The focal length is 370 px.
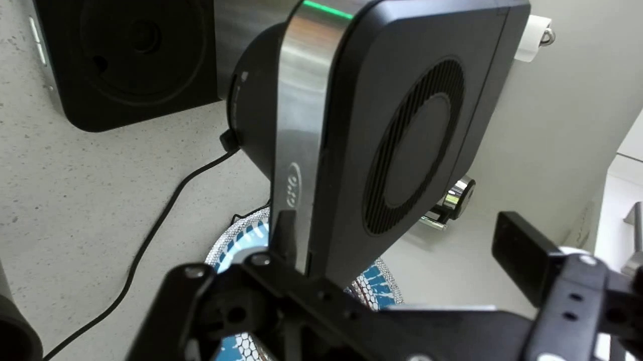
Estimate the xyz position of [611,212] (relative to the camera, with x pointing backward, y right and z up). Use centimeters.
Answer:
(-59.1, 46.0, -5.0)

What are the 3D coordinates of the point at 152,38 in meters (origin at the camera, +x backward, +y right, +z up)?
(-0.369, -0.172, 0.144)

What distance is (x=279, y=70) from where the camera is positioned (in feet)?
0.491

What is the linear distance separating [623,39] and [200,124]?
95.3 centimetres

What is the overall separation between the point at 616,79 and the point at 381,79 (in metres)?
1.002

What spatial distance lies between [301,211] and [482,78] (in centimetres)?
17.3

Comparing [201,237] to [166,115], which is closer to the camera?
[166,115]

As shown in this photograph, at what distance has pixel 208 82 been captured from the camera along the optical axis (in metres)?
0.440

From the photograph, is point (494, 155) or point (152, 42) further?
point (494, 155)

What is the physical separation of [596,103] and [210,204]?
3.086 feet

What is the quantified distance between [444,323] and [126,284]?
0.523 m

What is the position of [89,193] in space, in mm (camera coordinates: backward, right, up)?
(-414, -264, -13)

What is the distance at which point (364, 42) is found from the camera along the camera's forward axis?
0.136m

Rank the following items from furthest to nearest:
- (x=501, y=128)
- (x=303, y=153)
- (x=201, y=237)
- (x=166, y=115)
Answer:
1. (x=501, y=128)
2. (x=201, y=237)
3. (x=166, y=115)
4. (x=303, y=153)

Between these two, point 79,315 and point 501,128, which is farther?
point 501,128

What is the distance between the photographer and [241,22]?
0.387m

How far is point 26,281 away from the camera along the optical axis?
39.7 cm

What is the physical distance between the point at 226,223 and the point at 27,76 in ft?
1.186

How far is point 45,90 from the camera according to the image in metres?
0.339

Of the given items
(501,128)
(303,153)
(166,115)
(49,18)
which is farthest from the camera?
(501,128)

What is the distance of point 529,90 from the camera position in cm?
100.4

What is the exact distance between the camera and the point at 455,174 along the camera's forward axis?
31.6cm

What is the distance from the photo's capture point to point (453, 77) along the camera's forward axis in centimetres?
21.6
